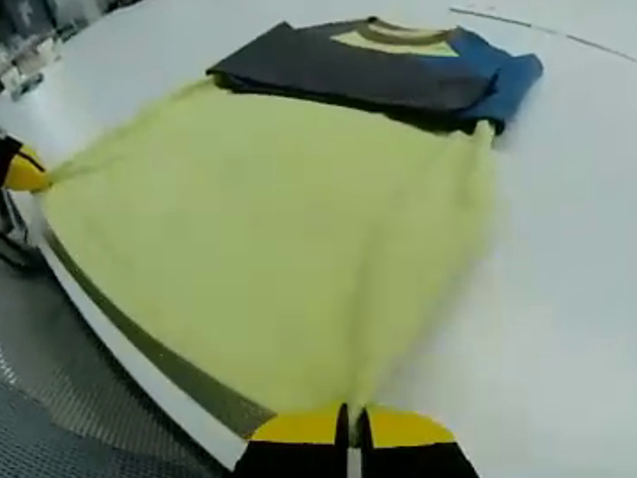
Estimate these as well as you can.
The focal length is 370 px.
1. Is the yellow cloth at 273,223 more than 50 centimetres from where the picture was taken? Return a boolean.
false
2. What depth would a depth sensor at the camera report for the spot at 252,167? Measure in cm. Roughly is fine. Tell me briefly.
Depth: 27 centimetres.
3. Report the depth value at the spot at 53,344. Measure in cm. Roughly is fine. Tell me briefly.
22 centimetres.
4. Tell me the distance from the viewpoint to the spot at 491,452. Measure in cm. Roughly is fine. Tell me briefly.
It's 13 centimetres away.
